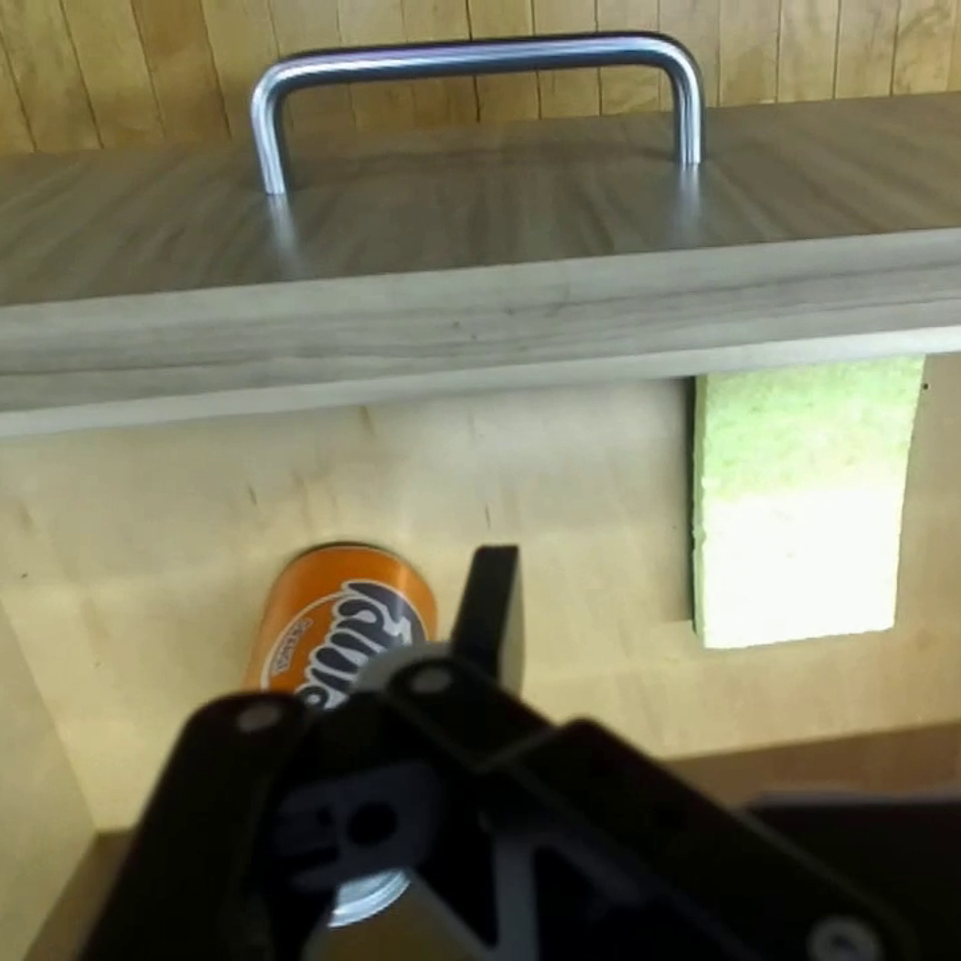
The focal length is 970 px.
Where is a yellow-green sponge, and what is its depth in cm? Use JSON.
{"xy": [806, 507], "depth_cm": 31.5}
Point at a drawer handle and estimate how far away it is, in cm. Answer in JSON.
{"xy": [479, 56], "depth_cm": 22.7}
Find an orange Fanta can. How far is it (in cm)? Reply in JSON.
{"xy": [346, 614], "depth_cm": 28.8}
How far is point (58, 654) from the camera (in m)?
0.330
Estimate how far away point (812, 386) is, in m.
0.294
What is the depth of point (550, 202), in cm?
21.5
